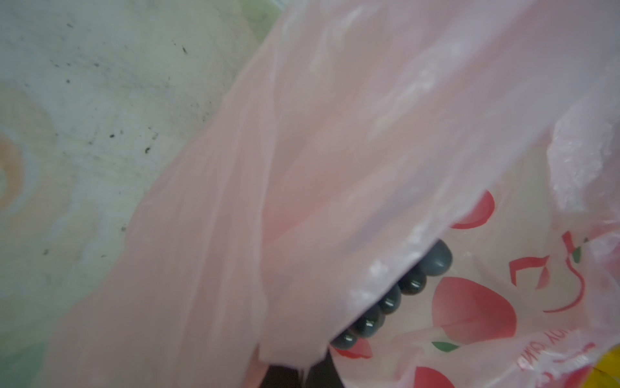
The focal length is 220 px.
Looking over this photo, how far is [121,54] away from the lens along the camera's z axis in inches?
4.23

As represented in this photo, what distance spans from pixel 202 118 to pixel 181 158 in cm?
2.4

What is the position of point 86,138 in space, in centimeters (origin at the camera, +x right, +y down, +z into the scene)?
(-9.7, -2.0, 9.7)

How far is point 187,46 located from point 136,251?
4.13 inches

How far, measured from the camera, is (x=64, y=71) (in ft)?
0.316

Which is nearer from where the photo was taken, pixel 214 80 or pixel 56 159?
pixel 56 159

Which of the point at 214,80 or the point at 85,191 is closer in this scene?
the point at 85,191

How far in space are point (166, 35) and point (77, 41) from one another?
0.125 ft

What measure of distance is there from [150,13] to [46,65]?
5.3 cm

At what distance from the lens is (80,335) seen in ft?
0.295

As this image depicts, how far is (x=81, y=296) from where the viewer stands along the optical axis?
9.1 cm

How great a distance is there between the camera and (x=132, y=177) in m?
0.103

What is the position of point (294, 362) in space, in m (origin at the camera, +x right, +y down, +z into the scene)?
(-0.003, 0.051, 0.067)

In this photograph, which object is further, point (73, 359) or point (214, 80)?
point (214, 80)

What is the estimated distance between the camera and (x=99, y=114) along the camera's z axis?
0.101m

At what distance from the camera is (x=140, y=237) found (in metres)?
0.104

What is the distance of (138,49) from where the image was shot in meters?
0.111

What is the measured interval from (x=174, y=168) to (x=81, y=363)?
84 millimetres

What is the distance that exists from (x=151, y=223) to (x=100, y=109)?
0.179ft

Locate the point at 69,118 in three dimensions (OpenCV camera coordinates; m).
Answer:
(-0.102, -0.028, 0.095)

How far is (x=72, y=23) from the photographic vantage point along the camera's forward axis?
10.0cm
